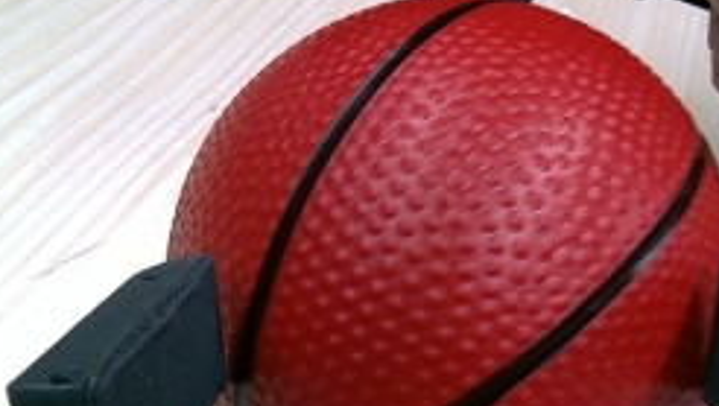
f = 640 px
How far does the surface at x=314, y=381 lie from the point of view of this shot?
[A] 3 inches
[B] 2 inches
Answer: [A]
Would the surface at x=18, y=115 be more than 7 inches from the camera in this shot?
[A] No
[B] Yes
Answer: [B]
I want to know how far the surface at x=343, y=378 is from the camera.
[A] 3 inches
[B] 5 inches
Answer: [A]
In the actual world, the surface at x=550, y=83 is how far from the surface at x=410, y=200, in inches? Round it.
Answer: 1 inch.
